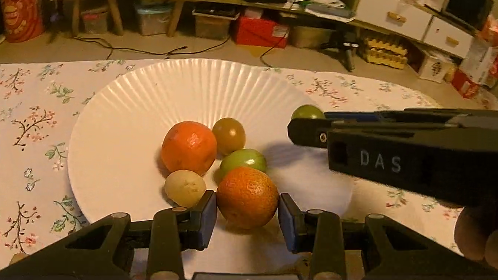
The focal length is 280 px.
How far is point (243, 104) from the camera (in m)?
0.260
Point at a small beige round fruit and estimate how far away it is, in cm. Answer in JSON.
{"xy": [184, 186], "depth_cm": 17.0}
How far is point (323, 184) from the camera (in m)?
0.194
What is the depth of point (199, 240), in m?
0.102
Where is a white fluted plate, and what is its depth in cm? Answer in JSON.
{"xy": [116, 173], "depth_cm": 17.5}
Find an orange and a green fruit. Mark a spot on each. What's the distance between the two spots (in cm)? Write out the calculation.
Orange: at (190, 144), depth ~ 18.6 cm
Green fruit: at (246, 158), depth ~ 19.9 cm
Difference in the image plane ~ 3.9 cm
Depth difference = 19.9 - 18.6 = 1.3 cm
Total distance = sqrt(difference in the image plane**2 + depth difference**2) = sqrt(3.9**2 + 1.3**2) = 4.1 cm
